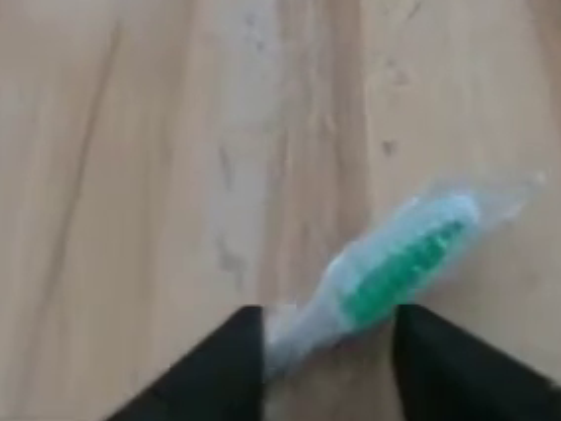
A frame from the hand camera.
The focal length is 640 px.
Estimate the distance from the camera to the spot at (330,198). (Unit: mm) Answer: 117
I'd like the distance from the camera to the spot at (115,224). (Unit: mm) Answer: 132
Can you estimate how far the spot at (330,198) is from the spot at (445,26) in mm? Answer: 45
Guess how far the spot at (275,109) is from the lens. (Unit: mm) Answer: 134
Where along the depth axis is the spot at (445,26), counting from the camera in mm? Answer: 132
